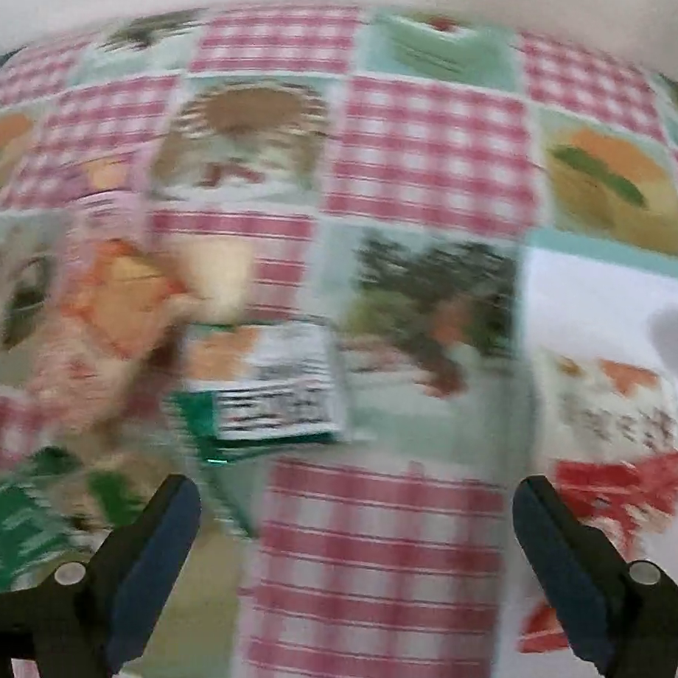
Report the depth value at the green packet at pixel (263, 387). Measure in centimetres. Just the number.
17.0
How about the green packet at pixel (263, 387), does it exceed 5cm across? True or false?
true
